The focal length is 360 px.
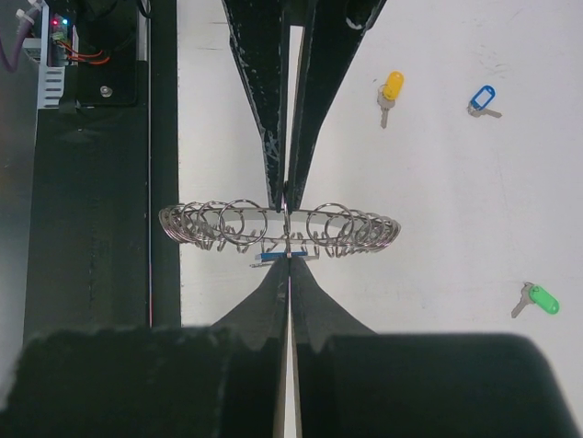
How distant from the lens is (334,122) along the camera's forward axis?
488mm

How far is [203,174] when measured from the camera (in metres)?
0.45

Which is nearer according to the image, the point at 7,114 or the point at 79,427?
the point at 79,427

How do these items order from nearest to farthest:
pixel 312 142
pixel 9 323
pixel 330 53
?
pixel 330 53
pixel 312 142
pixel 9 323

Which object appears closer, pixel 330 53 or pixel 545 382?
pixel 545 382

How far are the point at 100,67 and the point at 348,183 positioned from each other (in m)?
0.35

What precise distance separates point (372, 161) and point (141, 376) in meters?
0.48

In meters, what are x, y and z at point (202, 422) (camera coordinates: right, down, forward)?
(-0.007, 0.016, 0.029)

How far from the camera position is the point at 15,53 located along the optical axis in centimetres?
44.7

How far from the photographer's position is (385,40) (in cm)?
52.6

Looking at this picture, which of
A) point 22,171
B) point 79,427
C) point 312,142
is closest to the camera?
point 79,427

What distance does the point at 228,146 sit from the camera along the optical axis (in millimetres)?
461

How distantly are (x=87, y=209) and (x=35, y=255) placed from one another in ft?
0.24

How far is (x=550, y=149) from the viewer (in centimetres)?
52.8

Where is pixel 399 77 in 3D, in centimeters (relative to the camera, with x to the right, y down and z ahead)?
(15.2, -19.8, 50.5)

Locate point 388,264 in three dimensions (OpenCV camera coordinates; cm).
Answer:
(12.4, 5.8, 45.9)

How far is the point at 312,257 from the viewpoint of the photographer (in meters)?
0.44

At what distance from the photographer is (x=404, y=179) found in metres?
0.49

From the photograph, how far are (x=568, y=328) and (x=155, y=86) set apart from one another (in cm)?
63.6

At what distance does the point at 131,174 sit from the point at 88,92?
0.382 feet

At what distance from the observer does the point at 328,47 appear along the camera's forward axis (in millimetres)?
108

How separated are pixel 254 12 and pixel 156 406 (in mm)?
103

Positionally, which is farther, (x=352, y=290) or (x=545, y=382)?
(x=352, y=290)
